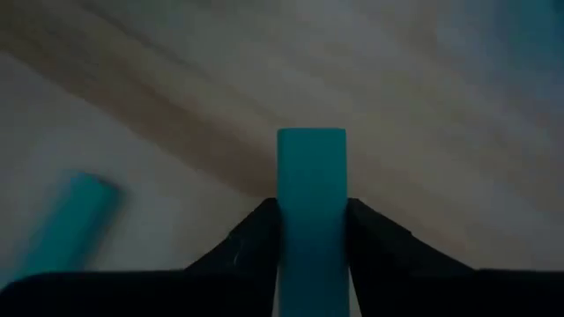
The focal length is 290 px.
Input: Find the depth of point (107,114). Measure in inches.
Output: About 6.5 inches from the camera.
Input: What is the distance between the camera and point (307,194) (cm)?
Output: 9.9 centimeters.
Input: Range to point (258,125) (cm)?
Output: It's roughly 17.1 centimeters from the lens.
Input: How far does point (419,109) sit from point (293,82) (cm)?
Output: About 8.1 centimeters.
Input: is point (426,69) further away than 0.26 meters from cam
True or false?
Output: False.
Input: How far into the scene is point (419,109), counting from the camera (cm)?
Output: I'd estimate 18.0 centimeters.
